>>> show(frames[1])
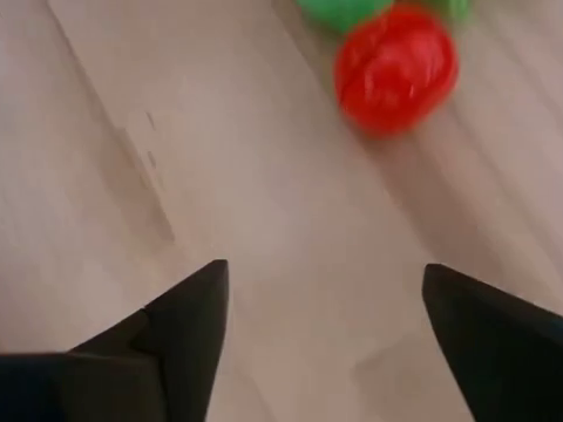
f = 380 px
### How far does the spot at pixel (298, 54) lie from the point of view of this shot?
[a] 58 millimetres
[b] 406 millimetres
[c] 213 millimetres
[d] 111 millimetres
c

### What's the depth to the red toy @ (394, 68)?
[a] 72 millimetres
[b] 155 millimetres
b

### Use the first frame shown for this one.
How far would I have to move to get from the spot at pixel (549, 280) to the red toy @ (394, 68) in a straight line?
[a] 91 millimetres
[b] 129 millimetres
b

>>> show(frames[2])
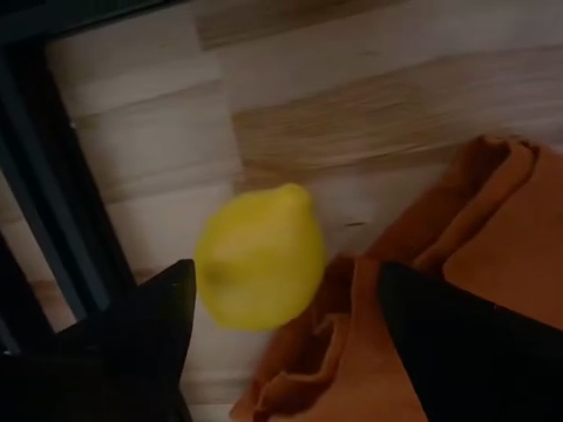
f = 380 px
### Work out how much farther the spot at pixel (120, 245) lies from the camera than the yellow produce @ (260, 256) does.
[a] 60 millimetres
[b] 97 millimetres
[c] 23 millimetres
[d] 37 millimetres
d

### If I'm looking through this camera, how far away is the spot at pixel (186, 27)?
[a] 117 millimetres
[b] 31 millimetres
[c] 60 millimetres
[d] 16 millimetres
a

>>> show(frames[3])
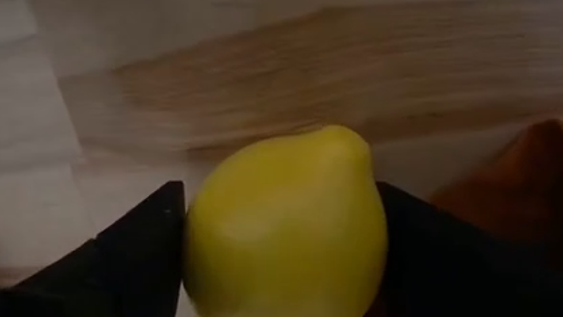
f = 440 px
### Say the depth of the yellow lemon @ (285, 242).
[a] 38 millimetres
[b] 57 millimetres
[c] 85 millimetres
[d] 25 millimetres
c

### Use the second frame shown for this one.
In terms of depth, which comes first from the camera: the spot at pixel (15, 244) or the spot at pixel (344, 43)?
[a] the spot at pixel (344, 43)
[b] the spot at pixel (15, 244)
a

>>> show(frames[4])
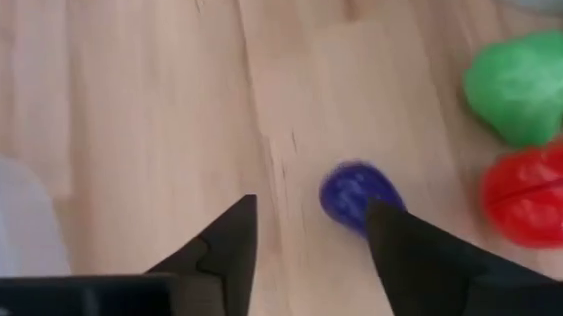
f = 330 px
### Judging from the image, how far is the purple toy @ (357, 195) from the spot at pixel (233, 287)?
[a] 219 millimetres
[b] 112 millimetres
b

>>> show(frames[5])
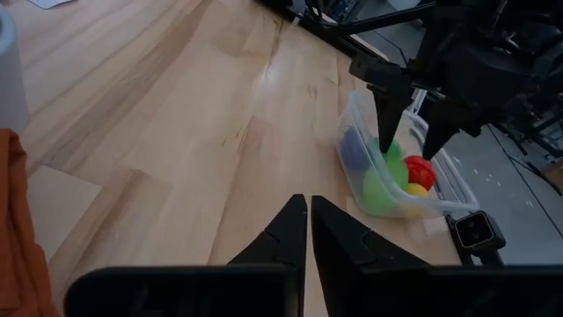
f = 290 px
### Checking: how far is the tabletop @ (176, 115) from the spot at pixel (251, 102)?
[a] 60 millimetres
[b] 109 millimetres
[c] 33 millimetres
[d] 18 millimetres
b

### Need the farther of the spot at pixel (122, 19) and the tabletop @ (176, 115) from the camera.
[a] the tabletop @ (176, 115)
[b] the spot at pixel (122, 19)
b

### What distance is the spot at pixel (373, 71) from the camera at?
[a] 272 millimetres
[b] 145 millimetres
a

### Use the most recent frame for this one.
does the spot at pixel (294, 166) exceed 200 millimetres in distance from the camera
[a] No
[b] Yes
b

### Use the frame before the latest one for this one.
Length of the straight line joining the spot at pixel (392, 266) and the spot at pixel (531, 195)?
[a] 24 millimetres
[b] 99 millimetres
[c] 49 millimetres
b

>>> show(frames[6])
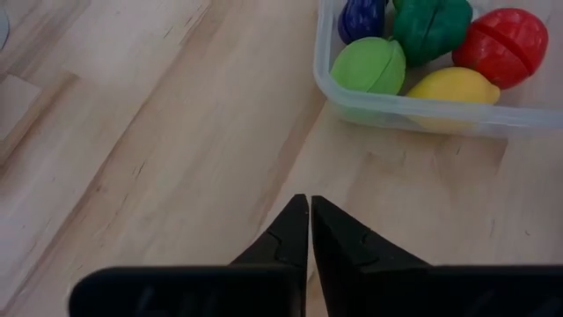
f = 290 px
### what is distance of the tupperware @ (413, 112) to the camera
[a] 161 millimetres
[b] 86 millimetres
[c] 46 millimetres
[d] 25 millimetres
a

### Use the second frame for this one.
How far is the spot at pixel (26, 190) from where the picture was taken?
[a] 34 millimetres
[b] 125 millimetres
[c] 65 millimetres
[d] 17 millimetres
b

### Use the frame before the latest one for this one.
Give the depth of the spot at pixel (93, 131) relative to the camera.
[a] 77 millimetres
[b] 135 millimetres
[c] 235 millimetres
c

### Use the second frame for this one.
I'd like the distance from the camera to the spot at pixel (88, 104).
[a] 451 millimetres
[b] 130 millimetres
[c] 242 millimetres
b

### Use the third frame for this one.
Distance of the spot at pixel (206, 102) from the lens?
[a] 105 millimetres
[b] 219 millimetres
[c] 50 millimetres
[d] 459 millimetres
a

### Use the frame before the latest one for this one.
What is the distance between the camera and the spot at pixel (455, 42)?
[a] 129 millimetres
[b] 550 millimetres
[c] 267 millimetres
c

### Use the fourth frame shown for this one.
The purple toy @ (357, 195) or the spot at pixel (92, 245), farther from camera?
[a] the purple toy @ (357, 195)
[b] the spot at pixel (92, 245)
b

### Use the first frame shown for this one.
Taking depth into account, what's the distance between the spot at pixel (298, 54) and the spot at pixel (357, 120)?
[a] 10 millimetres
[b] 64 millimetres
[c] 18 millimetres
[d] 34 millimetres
b

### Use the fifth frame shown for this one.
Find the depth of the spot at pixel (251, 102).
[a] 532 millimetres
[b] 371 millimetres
b

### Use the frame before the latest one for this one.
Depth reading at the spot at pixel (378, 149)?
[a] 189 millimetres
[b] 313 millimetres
b

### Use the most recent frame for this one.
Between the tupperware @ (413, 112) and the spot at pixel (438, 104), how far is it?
14 millimetres

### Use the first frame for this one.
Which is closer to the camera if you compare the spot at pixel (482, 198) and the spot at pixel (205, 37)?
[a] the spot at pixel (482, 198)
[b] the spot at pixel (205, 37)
a

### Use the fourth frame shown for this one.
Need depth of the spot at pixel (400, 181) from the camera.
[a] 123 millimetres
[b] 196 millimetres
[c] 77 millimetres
b

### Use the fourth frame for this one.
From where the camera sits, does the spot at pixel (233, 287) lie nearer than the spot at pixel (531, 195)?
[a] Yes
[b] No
a

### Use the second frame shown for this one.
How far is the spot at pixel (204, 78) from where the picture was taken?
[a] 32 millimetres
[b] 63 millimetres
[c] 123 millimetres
c

